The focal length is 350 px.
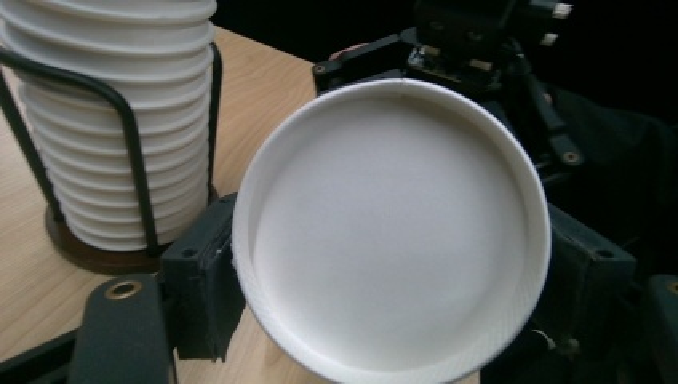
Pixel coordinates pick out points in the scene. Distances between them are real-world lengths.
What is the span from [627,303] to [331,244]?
2.25 inches

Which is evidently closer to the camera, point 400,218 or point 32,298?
point 400,218

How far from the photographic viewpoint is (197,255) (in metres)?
0.068

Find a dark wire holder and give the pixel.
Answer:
[127, 144]

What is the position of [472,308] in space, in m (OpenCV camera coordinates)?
(0.027, 0.024, 0.071)

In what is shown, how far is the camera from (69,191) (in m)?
0.188

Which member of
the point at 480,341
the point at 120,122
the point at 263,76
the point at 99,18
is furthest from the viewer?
the point at 263,76

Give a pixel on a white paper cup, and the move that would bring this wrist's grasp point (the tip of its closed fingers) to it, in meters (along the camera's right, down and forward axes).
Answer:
(392, 232), offset (0.002, 0.001, -0.040)

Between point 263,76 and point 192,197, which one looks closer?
point 192,197

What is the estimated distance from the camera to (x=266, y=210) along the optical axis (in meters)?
0.075

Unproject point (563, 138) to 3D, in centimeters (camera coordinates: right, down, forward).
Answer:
(10.4, -2.5, 15.9)

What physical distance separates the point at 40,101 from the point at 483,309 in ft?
0.649

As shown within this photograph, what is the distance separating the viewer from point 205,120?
0.685 ft

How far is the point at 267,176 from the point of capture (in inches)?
2.83

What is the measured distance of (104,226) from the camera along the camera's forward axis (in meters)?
0.201

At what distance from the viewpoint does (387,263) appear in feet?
0.241

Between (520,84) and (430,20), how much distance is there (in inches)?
2.23

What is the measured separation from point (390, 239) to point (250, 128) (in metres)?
0.331

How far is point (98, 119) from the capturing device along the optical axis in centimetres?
15.8
